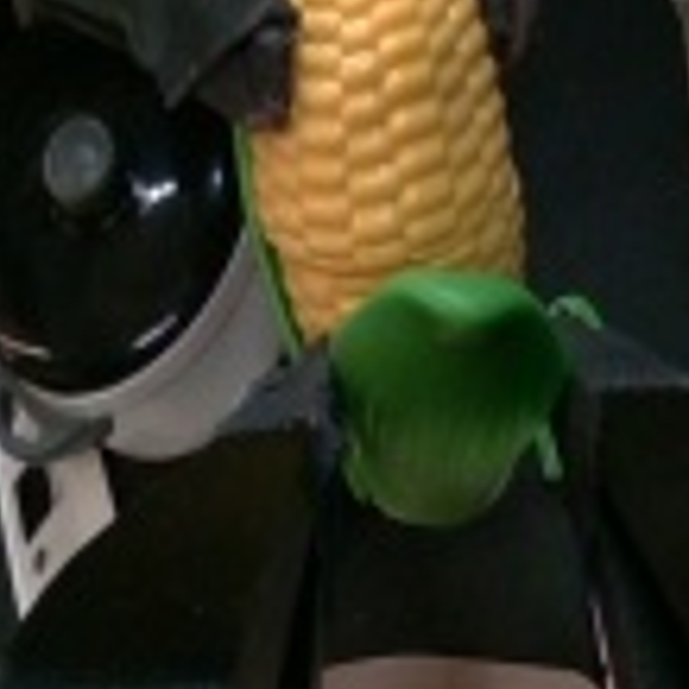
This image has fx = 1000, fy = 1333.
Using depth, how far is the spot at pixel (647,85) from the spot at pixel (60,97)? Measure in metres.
0.240 metres.
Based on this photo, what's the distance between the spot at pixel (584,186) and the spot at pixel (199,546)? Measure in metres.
0.343 metres.
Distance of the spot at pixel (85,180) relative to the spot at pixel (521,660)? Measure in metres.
0.195 metres.
